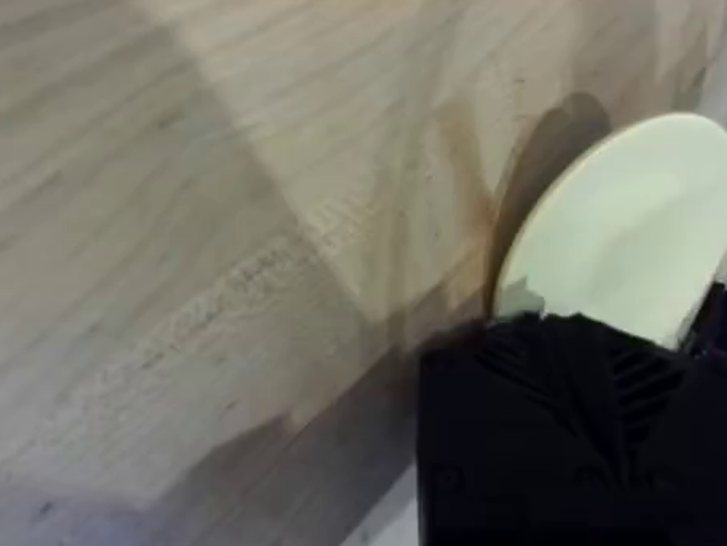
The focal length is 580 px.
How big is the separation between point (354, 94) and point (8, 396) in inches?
3.21

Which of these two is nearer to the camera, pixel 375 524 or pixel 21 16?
pixel 21 16

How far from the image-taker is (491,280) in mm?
174

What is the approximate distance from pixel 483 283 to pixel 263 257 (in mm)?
78

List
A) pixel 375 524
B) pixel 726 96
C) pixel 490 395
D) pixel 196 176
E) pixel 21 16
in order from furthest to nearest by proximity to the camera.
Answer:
pixel 726 96
pixel 375 524
pixel 490 395
pixel 196 176
pixel 21 16

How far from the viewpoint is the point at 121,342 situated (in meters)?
0.097

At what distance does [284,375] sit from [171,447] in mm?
27

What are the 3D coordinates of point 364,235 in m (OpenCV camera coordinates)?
(0.000, -0.009, 0.135)

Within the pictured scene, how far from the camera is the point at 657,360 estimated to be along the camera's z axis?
15.6cm

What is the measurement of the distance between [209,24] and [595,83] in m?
0.164

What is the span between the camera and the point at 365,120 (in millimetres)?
127

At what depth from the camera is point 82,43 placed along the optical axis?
0.082 meters

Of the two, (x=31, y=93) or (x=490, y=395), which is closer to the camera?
(x=31, y=93)

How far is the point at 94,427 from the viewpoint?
97 millimetres

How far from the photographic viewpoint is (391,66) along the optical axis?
0.128 m

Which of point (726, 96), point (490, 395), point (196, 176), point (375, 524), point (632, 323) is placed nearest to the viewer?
point (196, 176)

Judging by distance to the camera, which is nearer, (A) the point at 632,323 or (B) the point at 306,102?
(B) the point at 306,102

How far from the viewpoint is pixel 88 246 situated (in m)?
0.089

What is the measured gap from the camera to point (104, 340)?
95mm

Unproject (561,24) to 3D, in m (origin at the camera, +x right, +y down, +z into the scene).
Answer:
(0.063, -0.079, 0.182)

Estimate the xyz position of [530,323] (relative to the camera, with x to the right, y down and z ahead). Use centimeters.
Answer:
(5.0, 1.5, 17.1)

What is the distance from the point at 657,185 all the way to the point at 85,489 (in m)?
0.178

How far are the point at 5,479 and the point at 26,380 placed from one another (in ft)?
0.050
